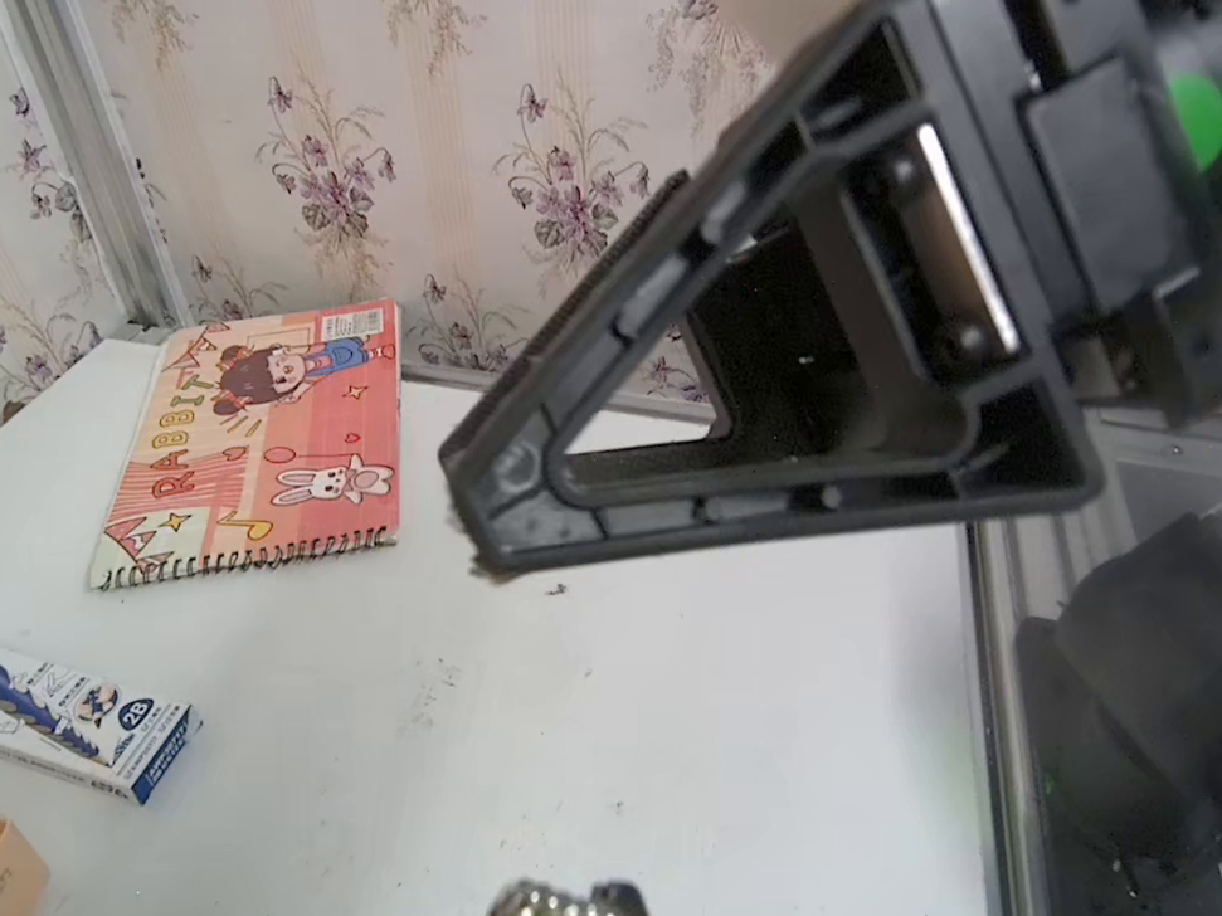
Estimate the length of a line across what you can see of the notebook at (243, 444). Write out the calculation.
Physical span ~ 19.1 cm
Endpoints: (126, 460), (397, 424)
Span in the image = sqrt((397 - 126)**2 + (460 - 424)**2) = 273 px
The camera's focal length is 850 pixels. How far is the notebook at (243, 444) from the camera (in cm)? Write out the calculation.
Distance from the camera = focal length * physical span / span in the image = 850 * 19.1 / 273 = 59.5 cm
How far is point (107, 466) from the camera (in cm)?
61.2
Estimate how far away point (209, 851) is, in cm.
40.1
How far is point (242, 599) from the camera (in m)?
0.514
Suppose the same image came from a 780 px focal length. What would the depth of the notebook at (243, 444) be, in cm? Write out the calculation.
Distance from the camera = focal length * physical span / span in the image = 780 * 19.1 / 273 = 54.6 cm
